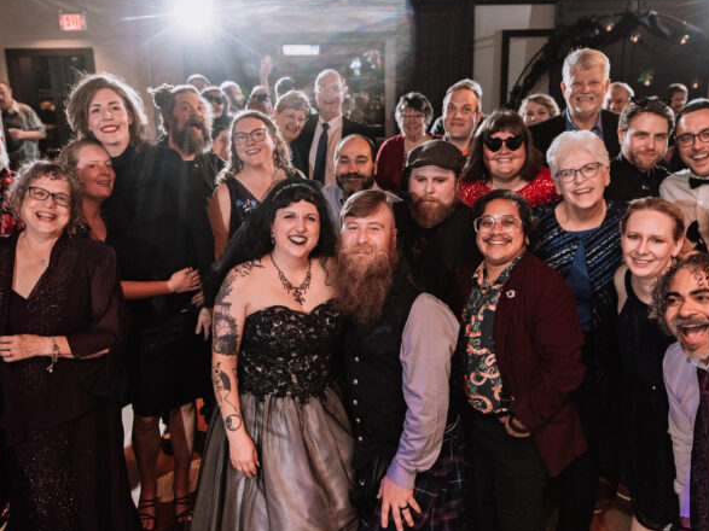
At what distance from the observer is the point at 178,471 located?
10.5ft

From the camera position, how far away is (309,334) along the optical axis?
2.26 metres

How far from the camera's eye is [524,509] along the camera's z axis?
2.22m

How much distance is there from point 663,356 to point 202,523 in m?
1.81

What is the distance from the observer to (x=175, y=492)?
321 centimetres

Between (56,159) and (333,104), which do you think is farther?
(333,104)

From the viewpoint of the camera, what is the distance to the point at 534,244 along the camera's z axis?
2.73 meters

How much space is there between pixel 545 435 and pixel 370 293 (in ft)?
2.57

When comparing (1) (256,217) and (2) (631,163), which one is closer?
(1) (256,217)

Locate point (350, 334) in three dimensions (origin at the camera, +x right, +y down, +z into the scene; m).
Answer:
(-0.01, 0.25, 2.23)

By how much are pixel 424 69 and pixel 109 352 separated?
29.5 feet

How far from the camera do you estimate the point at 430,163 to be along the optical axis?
272cm

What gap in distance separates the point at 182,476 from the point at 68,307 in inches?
50.8

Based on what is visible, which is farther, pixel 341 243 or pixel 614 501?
pixel 614 501

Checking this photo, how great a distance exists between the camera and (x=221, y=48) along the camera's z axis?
10.5m

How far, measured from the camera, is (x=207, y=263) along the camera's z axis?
3.06 metres

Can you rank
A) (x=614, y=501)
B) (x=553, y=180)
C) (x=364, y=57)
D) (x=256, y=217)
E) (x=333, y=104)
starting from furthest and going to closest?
(x=364, y=57) > (x=333, y=104) > (x=614, y=501) > (x=553, y=180) > (x=256, y=217)

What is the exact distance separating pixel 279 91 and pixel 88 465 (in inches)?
207

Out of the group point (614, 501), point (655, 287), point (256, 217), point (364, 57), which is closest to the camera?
point (655, 287)

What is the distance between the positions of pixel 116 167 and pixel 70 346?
3.56ft

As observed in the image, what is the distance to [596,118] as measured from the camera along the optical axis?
13.1 feet

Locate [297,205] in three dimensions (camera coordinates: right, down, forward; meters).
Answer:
(-0.20, -0.21, 2.23)

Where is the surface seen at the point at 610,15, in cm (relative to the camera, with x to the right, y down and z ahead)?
(407, -397, 1011)
